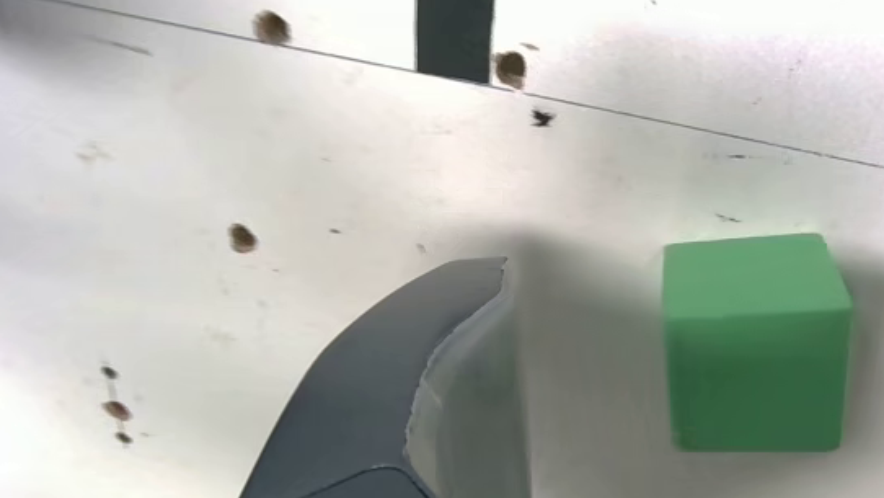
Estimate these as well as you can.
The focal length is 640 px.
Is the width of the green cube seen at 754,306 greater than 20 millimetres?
yes
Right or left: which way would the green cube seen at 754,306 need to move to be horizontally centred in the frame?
left
